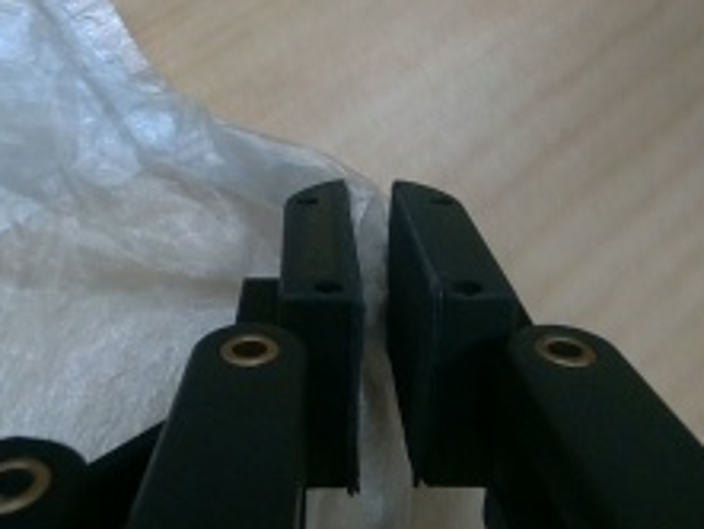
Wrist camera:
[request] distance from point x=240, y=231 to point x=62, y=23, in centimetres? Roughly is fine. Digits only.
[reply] 6
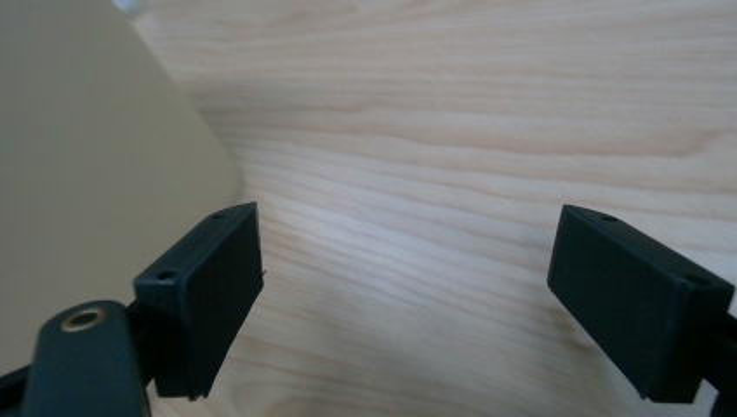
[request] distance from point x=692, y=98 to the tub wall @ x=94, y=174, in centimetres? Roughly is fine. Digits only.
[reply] 19
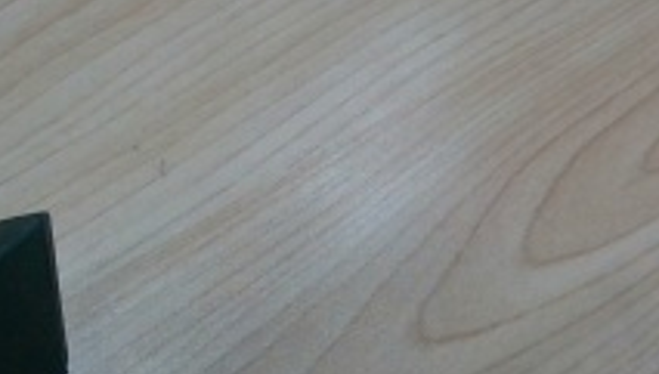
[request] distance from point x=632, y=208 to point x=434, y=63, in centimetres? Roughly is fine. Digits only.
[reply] 6
